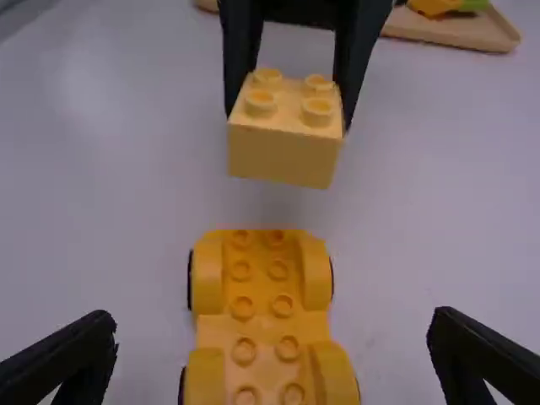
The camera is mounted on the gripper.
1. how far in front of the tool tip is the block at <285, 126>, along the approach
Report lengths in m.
That'd be 0.019m.
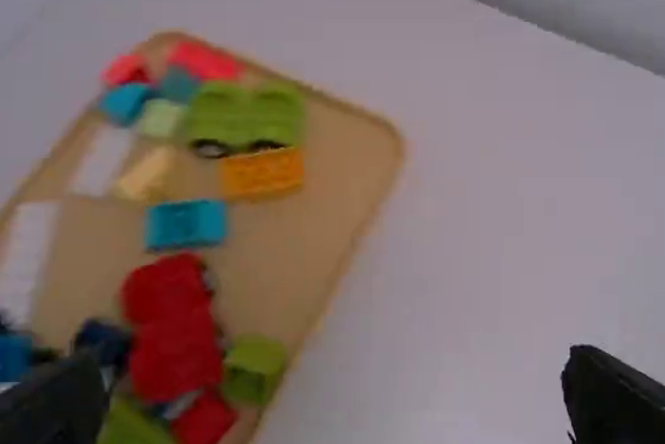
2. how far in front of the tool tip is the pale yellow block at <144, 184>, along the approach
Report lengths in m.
That'd be 0.257m.
